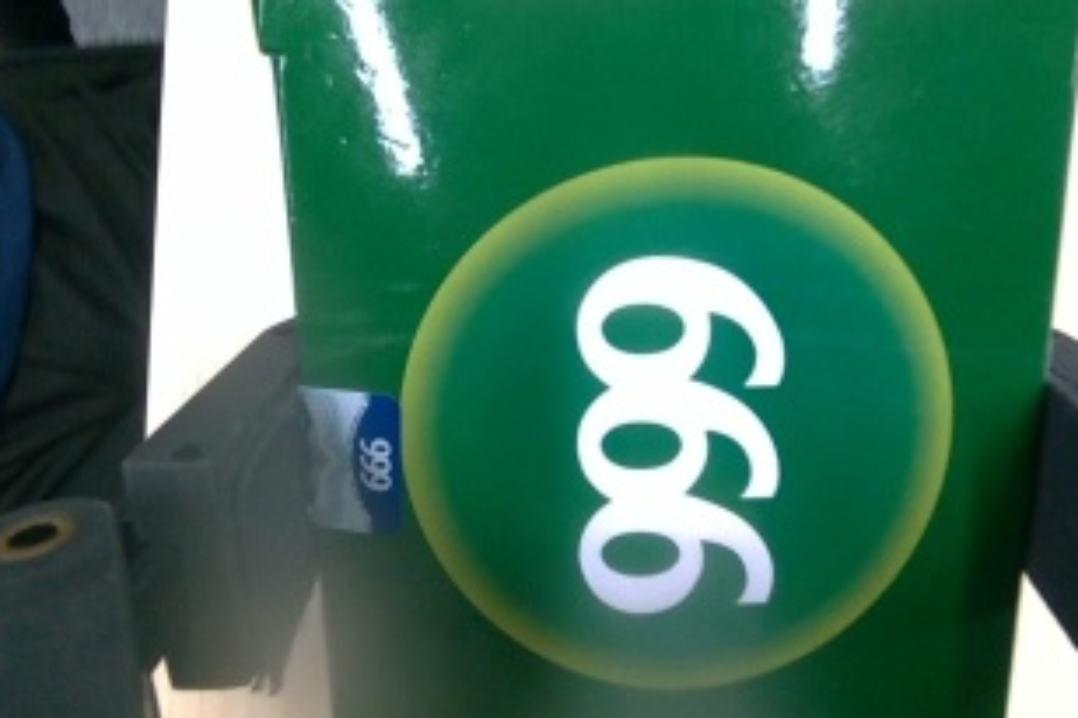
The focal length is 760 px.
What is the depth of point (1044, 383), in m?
0.076
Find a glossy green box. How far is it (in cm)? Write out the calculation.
Pixel: (680, 201)
Opposite edges: (304, 348), (1046, 352)
Size in the image = sqrt((1046 - 304)**2 + (352 - 348)**2) = 742 px
Real size ~ 7.3 cm
Distance = focal length * real size / size in the image = 760 * 7.3 / 742 = 7.5 cm
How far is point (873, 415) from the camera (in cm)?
7.5
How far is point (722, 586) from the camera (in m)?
0.078
